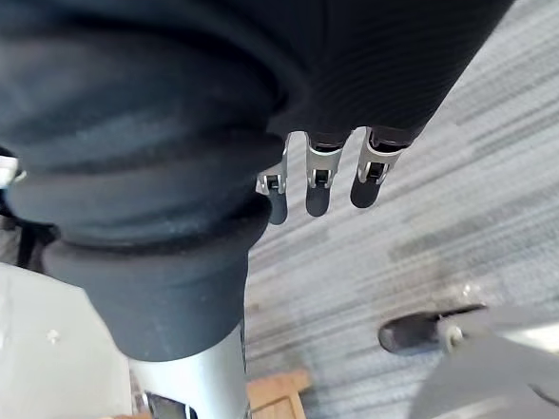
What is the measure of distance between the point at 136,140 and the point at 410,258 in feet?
1.919

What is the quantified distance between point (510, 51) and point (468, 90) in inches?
4.04

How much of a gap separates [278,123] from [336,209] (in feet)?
1.908

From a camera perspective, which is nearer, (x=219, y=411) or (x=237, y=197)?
(x=237, y=197)

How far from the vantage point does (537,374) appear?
138mm

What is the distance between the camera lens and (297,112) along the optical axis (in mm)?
81

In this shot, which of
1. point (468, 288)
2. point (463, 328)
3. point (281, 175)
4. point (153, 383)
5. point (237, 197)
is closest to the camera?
point (237, 197)

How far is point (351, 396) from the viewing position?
0.522 meters

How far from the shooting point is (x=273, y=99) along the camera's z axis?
0.063 m

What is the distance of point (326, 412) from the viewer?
53.4cm

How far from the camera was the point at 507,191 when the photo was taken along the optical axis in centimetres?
50.6

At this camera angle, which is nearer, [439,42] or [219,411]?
[439,42]

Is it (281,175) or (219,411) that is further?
(281,175)

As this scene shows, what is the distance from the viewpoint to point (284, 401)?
43.7 centimetres

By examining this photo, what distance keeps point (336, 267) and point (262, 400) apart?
300mm

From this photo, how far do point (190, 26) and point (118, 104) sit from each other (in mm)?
15

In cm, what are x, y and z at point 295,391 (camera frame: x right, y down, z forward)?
(2.8, 32.1, 48.2)

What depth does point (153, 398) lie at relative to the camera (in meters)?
0.087

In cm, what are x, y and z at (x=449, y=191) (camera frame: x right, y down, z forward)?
(32.9, -3.4, 55.1)

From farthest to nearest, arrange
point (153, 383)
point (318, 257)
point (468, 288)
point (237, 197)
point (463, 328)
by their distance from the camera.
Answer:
point (318, 257) → point (468, 288) → point (463, 328) → point (153, 383) → point (237, 197)

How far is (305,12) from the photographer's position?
0.049 m

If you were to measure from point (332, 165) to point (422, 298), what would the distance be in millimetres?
471

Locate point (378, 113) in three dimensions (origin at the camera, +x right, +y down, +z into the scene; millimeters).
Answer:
(30, -29, 87)
